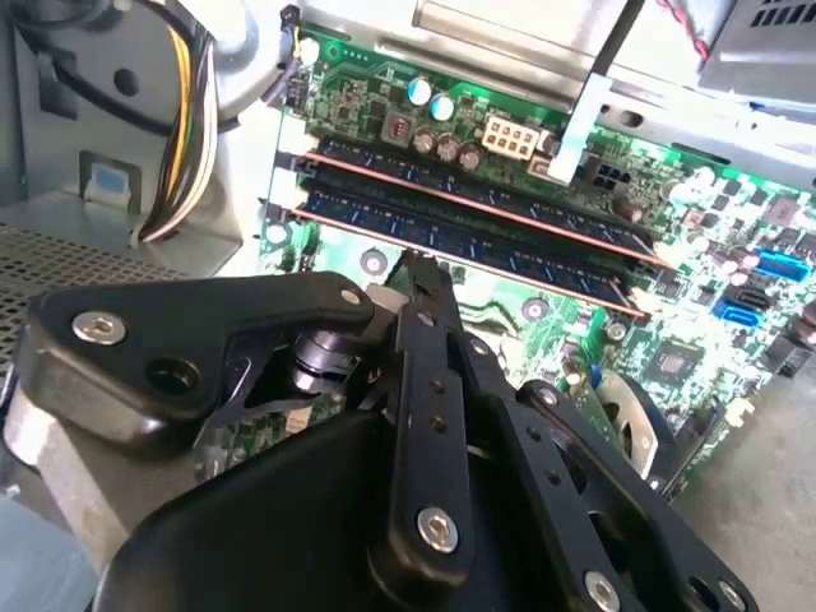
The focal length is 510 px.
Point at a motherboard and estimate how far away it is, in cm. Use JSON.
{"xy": [658, 270], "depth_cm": 19.5}
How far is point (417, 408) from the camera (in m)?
0.083
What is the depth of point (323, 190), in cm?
19.5
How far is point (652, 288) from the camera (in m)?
0.218
